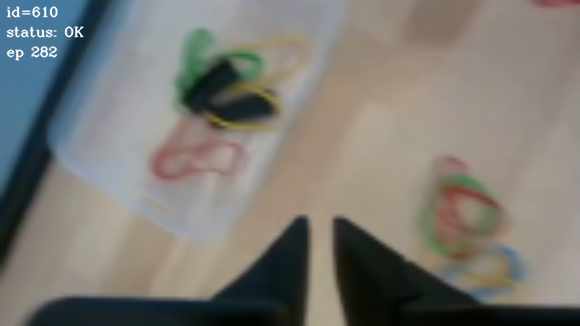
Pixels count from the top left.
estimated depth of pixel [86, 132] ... 12 inches
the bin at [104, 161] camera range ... 12 inches
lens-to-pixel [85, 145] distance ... 12 inches
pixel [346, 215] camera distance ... 11 inches
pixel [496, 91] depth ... 11 inches
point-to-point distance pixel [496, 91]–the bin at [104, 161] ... 14 inches
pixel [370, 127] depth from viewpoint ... 11 inches
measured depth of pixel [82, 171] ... 12 inches
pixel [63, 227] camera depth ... 12 inches
